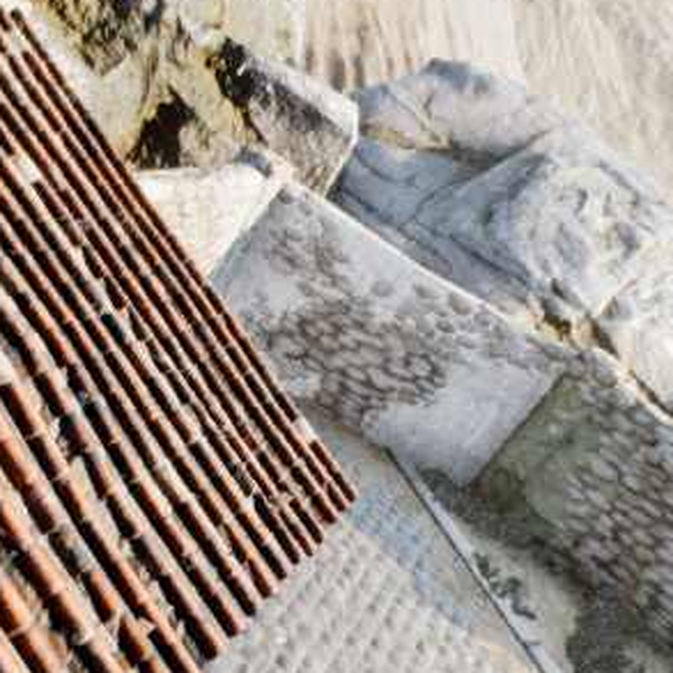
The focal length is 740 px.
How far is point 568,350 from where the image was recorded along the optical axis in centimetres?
1179

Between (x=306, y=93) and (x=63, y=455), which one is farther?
(x=306, y=93)

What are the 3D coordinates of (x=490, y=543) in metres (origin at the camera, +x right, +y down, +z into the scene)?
(2.43, 3.37, 11.90)

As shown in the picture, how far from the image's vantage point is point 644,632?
11757 mm

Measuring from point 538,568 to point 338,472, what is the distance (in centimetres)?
831

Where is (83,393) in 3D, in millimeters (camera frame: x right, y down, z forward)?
(-1263, 295, 3536)

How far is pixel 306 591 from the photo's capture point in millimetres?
8612

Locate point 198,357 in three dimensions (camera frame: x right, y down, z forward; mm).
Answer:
(-871, 143, 4514)

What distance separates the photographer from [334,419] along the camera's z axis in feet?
41.3

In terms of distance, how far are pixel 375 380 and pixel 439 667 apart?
4.82 metres

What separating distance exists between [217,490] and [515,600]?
7904 mm

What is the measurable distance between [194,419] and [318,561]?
18.5ft

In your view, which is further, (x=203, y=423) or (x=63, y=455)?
(x=203, y=423)

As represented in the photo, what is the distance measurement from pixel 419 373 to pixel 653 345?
437 centimetres

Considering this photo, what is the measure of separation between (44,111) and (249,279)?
7259 mm

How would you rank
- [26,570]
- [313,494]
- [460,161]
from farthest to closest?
[460,161] → [313,494] → [26,570]

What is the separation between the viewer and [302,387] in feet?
41.0

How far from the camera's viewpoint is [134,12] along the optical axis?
10.8 meters

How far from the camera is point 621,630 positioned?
11.5 meters

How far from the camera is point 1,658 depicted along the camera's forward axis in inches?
95.9

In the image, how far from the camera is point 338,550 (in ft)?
31.6

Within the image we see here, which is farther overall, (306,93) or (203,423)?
(306,93)

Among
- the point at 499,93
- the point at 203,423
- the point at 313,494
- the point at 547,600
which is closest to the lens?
the point at 203,423
